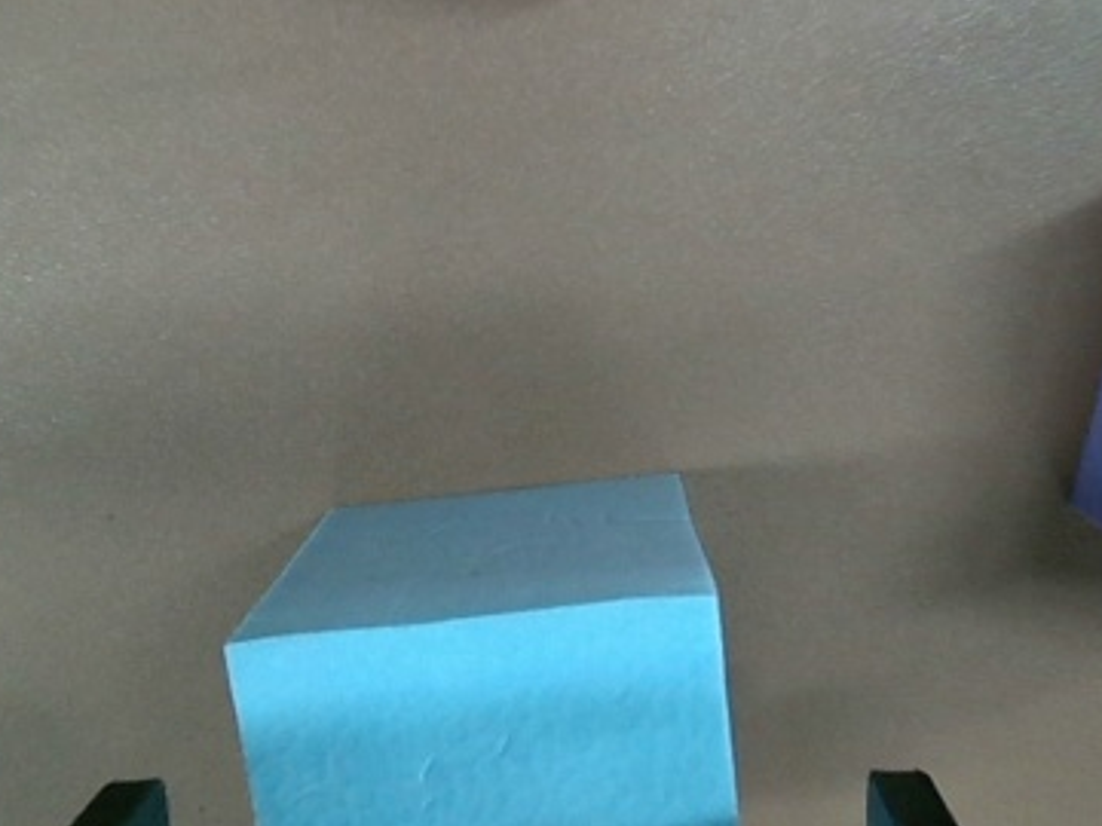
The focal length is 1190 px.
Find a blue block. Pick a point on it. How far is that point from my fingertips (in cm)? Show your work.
Where the fingertips would meet: pixel (519, 796), depth ≈ 16.4 cm
Blue block: pixel (479, 683), depth ≈ 14.2 cm
Forward = object depth - fingertip depth = 14.2 - 16.4 = -2.2 cm
Right of the fingertips ≈ -0.3 cm
Down from the fingertips ≈ -2.2 cm
Total distance = √(forward² + right² + down²) = √((-2.2)² + (-0.3)² + (-2.2)²) = 3.1 cm
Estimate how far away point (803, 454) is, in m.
0.199
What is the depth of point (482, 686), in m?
0.142
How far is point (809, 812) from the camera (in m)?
0.209
